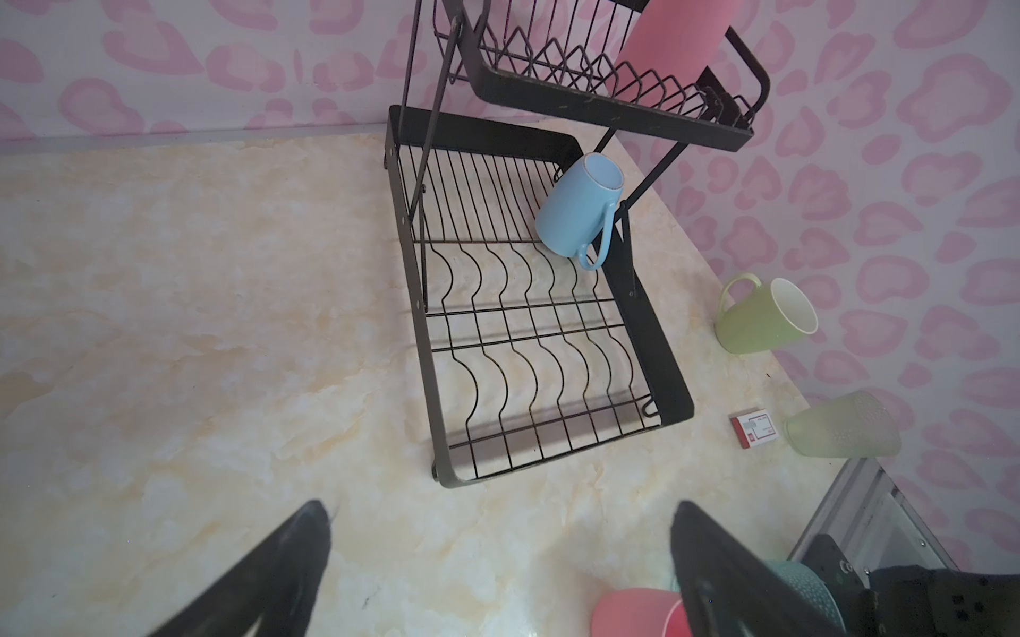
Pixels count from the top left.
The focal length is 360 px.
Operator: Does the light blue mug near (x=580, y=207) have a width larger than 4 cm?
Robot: Yes
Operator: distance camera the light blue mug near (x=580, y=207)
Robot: Its depth is about 425 mm.
